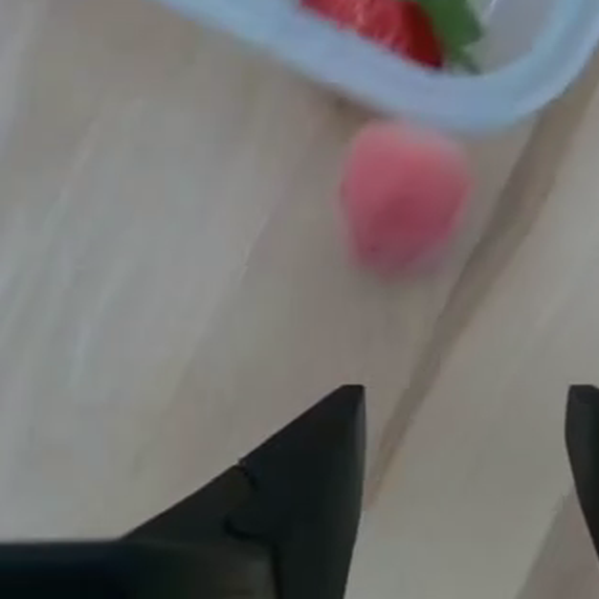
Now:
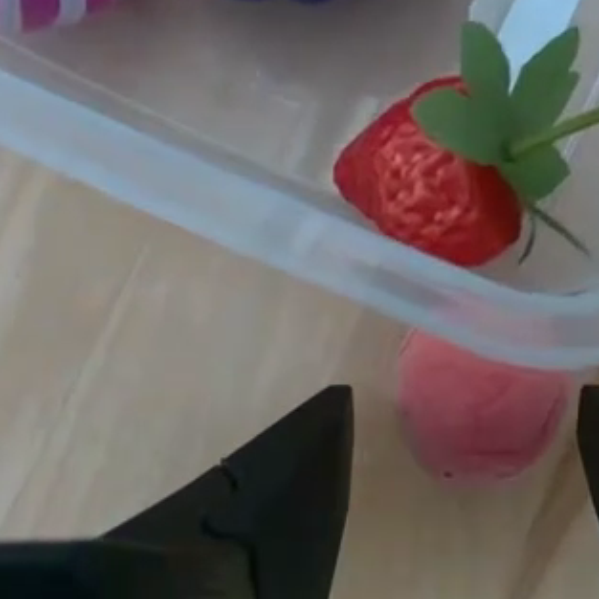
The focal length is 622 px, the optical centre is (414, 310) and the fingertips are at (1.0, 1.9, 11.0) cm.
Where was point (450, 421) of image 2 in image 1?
[378, 200]
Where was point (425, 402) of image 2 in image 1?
[364, 184]
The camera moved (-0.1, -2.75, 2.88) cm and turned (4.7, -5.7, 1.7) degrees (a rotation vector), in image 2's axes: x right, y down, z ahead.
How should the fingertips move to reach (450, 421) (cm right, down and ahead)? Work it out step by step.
In image 1: (378, 200)
Lens distortion: small
Without the rotation = (378, 200) rotated by (-4.7, 5.7, -1.7) degrees = (438, 252)
Shift in y = 252 - 421 = -169 px
Pixels from centre = 252 - 310 = -58 px
Depth = (focal length * move down - pixels from centre * move ahead) / shift = (622 * (-2.75) - (-58) * 2.88) / (-169) = (-1710.5 - (-167.04)) / (-169) = -1543.46 / (-169) = 9.1 cm
Right of the camera = (x - centre x) * depth / focal length = (450 - 414) * 9.1 / 622 = 0.5 cm
Down from the camera = (y - centre y) * depth / focal length = (421 - 310) * 9.1 / 622 = 1.6 cm
Offset = (right, down, depth) - fingertips = (0.5, 1.6, 9.1) - (1.0, 1.9, 11.0) = (-0.5, -0.3, -1.9) cm
Is that point where the fingertips would close? yes
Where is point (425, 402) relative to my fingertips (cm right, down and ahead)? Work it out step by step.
In image 1: (364, 184)
Lens distortion: small
Without the rotation = (364, 184) rotated by (-4.7, 5.7, -1.7) degrees = (423, 237)
Shift in y = 237 - 402 = -165 px
Pixels from centre = 237 - 310 = -73 px
Depth = (focal length * move down - pixels from centre * move ahead) / shift = (622 * (-2.75) - (-73) * 2.88) / (-165) = (-1710.5 - (-210.24)) / (-165) = -1500.26 / (-165) = 9.1 cm
Right of the camera = (x - centre x) * depth / focal length = (425 - 414) * 9.1 / 622 = 0.2 cm
Down from the camera = (y - centre y) * depth / focal length = (402 - 310) * 9.1 / 622 = 1.3 cm
Offset = (right, down, depth) - fingertips = (0.2, 1.3, 9.1) - (1.0, 1.9, 11.0) = (-0.8, -0.6, -1.9) cm
Is that point where the fingertips would close? maybe
